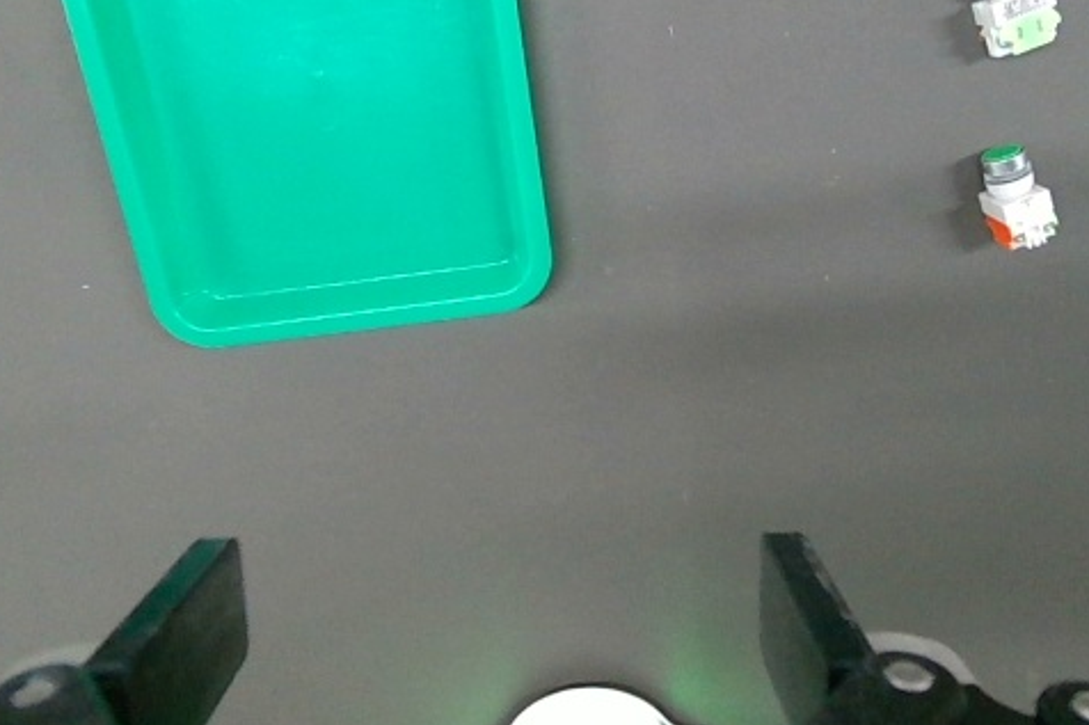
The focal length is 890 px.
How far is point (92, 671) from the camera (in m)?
0.115
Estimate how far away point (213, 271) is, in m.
0.596
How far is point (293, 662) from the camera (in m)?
0.694
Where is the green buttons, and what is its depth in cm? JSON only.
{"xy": [1012, 5], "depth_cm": 51.8}
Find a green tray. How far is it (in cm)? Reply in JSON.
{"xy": [291, 44], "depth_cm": 55.0}
